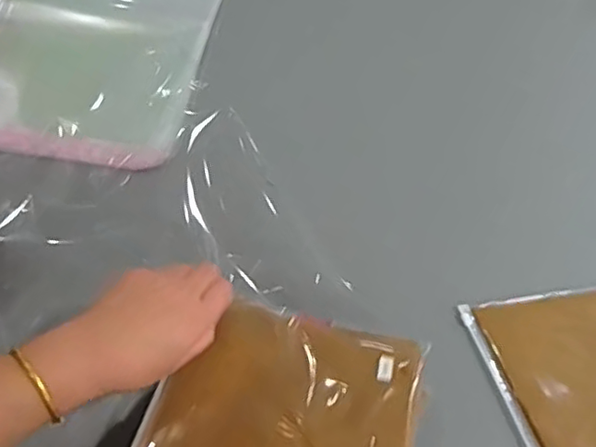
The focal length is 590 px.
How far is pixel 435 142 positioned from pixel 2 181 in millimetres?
734

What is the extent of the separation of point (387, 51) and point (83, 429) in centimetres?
79.3

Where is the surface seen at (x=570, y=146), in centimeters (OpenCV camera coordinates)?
(43.9, -13.4, 103.6)

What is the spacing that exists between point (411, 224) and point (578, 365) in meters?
0.512

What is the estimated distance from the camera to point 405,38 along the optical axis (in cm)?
105.6

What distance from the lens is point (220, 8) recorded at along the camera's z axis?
902mm

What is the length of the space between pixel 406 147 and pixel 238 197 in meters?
0.479

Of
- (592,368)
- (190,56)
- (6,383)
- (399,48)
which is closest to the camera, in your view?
(6,383)

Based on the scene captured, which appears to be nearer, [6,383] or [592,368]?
[6,383]

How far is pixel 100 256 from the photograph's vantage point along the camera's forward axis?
645 millimetres

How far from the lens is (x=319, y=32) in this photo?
1023 millimetres

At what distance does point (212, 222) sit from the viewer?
69.0 centimetres

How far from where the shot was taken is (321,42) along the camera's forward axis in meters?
1.024

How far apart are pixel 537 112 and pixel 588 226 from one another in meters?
0.201

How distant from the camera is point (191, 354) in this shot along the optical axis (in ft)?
1.590

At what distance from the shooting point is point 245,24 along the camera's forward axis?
3.111 ft

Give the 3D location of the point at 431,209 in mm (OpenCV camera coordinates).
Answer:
(230, -32, 1107)

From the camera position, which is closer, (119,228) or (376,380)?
(376,380)

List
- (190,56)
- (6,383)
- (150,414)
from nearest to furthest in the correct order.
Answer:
(6,383), (150,414), (190,56)

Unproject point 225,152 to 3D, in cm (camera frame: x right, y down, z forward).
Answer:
(-8.6, -8.3, 68.0)

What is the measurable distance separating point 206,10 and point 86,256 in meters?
0.461

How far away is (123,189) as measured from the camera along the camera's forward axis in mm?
670

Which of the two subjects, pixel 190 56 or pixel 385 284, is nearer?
pixel 190 56
